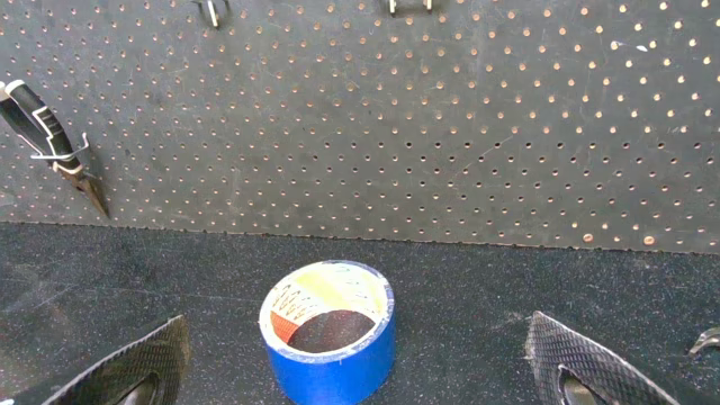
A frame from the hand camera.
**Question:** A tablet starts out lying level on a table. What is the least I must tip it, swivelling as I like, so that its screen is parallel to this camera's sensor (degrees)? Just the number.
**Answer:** 60

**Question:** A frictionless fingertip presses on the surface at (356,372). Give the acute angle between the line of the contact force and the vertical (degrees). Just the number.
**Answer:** 86

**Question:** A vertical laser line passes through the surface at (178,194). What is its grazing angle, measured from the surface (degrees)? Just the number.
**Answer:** 5

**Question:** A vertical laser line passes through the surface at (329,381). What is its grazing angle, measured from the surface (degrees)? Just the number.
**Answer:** 4

